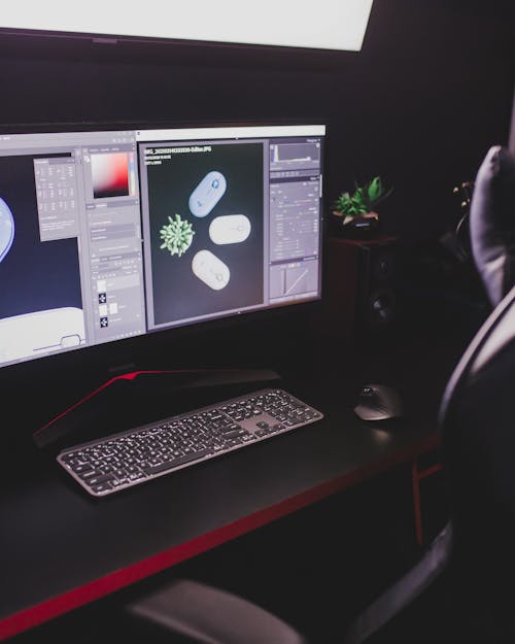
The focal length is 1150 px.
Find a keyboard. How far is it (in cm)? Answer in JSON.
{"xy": [182, 440], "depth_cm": 185.2}
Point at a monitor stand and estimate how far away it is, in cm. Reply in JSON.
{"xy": [146, 400], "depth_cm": 201.7}
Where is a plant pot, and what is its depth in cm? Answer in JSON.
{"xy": [356, 225], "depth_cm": 235.8}
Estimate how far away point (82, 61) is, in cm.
208.2
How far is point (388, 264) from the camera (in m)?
2.365
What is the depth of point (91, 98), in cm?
210.9
